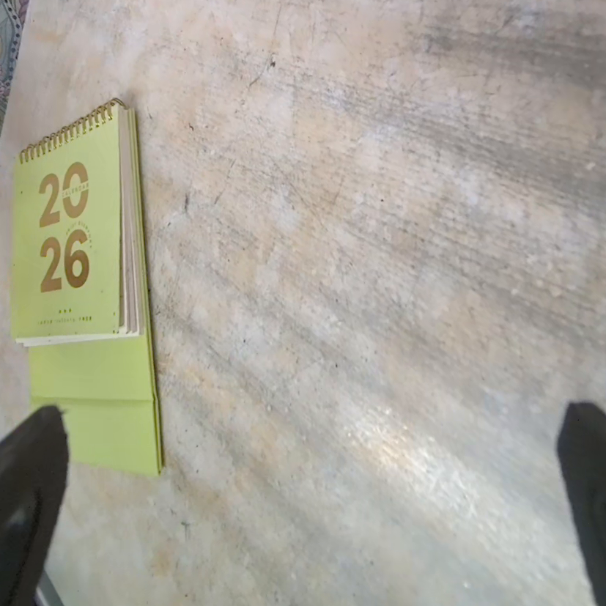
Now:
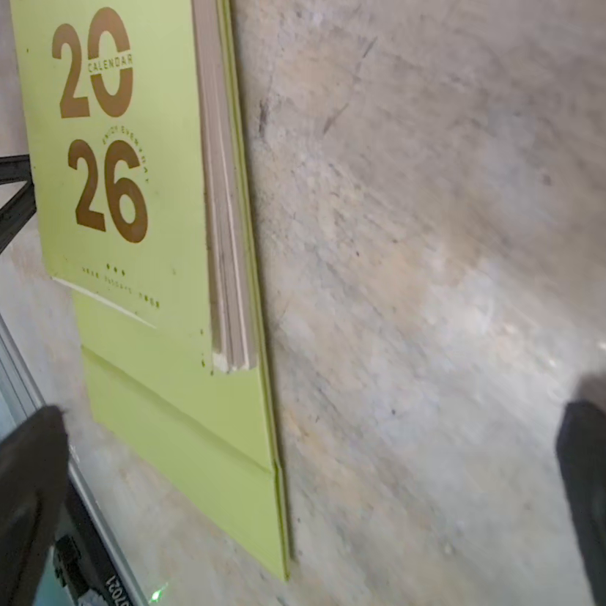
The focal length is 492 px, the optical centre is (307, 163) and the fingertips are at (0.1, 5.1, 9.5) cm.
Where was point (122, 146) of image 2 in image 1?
[78, 232]
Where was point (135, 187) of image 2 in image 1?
[84, 253]
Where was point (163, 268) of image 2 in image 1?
[95, 292]
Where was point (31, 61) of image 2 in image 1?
[22, 198]
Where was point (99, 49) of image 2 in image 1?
[70, 183]
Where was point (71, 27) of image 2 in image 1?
[54, 174]
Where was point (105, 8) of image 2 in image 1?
[76, 162]
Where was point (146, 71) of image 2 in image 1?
[95, 190]
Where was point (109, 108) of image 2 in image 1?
[72, 213]
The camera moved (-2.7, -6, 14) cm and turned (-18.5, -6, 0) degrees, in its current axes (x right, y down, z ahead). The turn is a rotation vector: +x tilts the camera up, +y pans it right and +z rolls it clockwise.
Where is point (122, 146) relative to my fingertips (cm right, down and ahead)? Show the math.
In image 1: (78, 232)
Lens distortion: small, but non-square pixels can throw off triangulation
Depth ≈ 17.5 cm
Right of the camera = (x − centre x) × depth ÷ focal length = (122 − 307) × 17.5 ÷ 492 = -6.6 cm
Down from the camera = (y − centre y) × depth ÷ focal length = (146 − 163) × 17.5 ÷ 492 = -0.6 cm
Offset = (right, down, depth) − fingertips = (-6.6, -0.6, 17.5) − (0.1, 5.1, 9.5) = (-6.7, -5.7, 8.0) cm
Between the fingers? no
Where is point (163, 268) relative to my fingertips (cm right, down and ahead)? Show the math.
In image 1: (95, 292)
Lens distortion: small
With the camera's turn undone = (95, 292) rotated by (18.5, 6, 0) degrees = (159, 128)
Shift in y = 128 − 268 = -140 px
Pixels from centre = 128 − 163 = -35 px
Depth = (focal length × move down − pixels from centre × move ahead) ÷ shift = (492 × (-6) − (-35) × 14) ÷ (-140) = (-2952 − (-490)) ÷ (-140) = -2462 ÷ (-140) = 17.6 cm
Right of the camera ≈ -5.2 cm
Down from the camera ≈ 3.5 cm
Offset = (right, down, depth) − fingertips = (-5.2, 3.5, 17.6) − (0.1, 5.1, 9.5) = (-5.3, -1.6, 8.1) cm
Between the fingers? no
